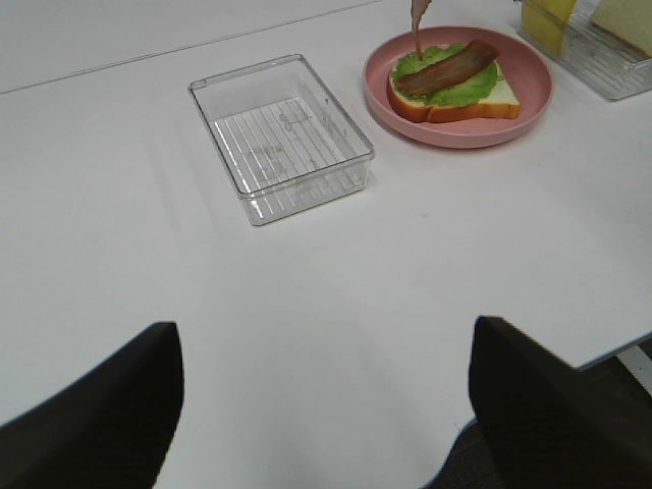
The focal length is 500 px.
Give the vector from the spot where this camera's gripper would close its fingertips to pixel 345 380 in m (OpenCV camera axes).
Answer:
(0.016, 0.085, 0.252)

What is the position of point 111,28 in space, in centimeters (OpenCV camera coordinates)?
(-30.3, -27.7, 72.4)

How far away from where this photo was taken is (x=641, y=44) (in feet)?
2.041

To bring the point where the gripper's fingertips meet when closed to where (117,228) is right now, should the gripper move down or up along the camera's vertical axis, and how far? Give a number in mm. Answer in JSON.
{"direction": "up", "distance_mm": 26}

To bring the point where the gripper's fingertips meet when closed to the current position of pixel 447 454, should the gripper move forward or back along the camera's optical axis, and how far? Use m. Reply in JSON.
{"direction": "forward", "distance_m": 0.219}

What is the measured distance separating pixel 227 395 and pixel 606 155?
0.437 metres

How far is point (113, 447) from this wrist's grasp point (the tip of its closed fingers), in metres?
0.051

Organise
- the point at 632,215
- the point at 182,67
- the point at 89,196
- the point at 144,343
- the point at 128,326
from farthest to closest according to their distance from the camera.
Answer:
the point at 182,67 > the point at 89,196 > the point at 632,215 > the point at 128,326 > the point at 144,343

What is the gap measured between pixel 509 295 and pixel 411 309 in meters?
0.083

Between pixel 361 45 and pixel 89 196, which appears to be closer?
pixel 89 196

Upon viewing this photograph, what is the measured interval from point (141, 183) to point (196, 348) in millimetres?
204

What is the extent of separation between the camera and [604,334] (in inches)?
15.35

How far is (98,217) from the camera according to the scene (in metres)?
0.488

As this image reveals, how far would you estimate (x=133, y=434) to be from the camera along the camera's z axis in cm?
9.3

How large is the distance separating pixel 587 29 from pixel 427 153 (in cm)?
33.2

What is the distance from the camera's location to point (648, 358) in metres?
1.018

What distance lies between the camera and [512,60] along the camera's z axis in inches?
23.70

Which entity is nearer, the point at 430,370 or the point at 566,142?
the point at 430,370

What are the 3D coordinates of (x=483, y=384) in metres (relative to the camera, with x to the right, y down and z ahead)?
(0.035, 0.036, 0.112)

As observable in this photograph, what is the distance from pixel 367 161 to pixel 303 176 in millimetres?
63

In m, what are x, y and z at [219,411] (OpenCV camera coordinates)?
(-0.075, 0.135, 0.361)

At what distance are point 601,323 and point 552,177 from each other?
0.533 ft

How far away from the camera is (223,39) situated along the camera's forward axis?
696 millimetres

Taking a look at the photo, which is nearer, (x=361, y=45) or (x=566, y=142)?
(x=566, y=142)

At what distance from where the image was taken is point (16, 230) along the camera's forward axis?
479 mm

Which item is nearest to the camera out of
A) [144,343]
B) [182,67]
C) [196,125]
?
[144,343]

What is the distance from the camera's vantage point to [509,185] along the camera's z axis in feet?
1.630
